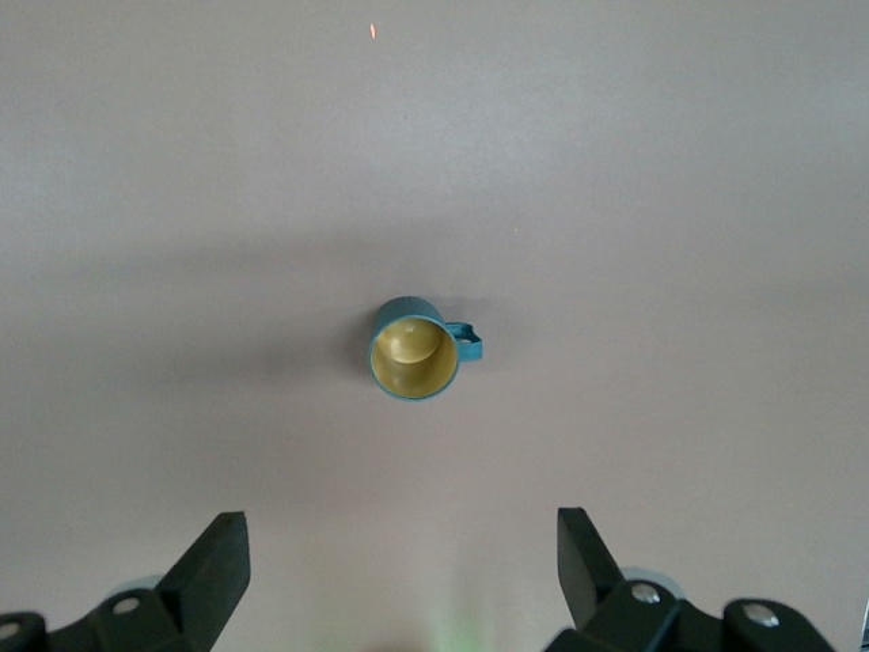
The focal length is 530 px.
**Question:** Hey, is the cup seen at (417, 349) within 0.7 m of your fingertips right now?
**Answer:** Yes.

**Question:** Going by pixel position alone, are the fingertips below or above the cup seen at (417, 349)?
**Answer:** Below.

